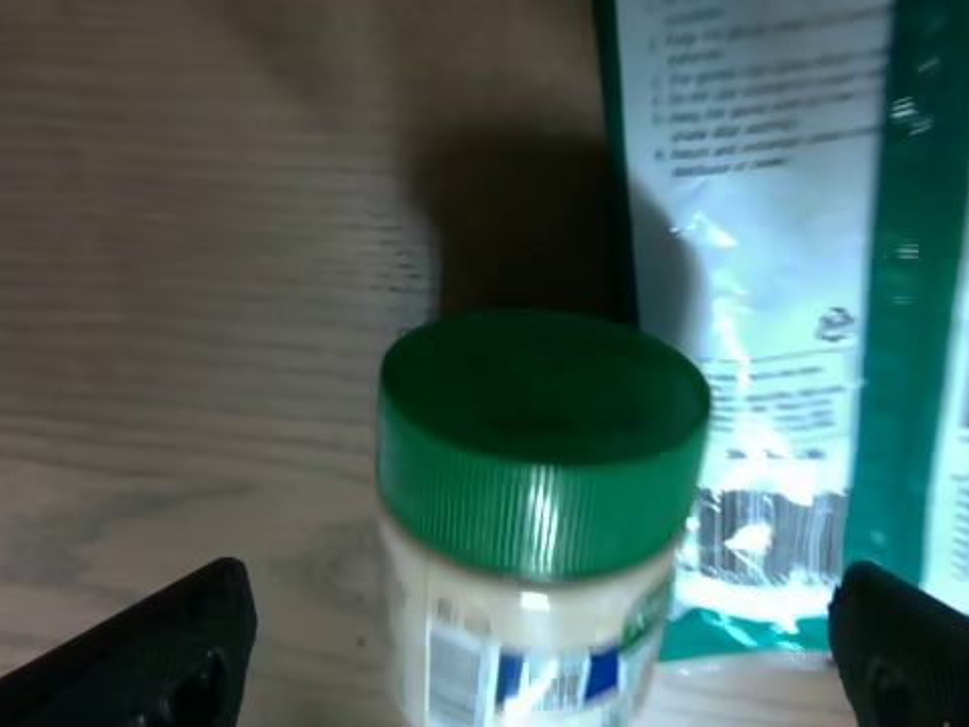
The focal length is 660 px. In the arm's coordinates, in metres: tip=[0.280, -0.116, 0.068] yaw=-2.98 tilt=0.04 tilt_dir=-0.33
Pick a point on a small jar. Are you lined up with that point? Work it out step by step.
Small jar: at (529, 546)
Spot straight below the gripper: (533, 533)
Gap right in the image ≈ -0.001 m
Gap up in the image ≈ -0.003 m
Image right, in the arm's axes = (cos(yaw), sin(yaw)) = (cos(-2.98), sin(-2.98)) = (-0.987, -0.161)
Image up, in the arm's axes = (-sin(yaw), cos(yaw)) = (0.161, -0.987)
Move = gap right × image right + gap up × image up = -0.001 × (-0.987, -0.161) + (-0.003) × (0.161, -0.987) = (0.001, 0.003) m
Goal = tip + move = (0.280, -0.116) + (0.001, 0.003) = (0.281, -0.113) m
Distance to move = √(0.001² + 0.003²) = 0.003 m
Lined up (within 0.02 m)? 0.003 < 0.02, so yes
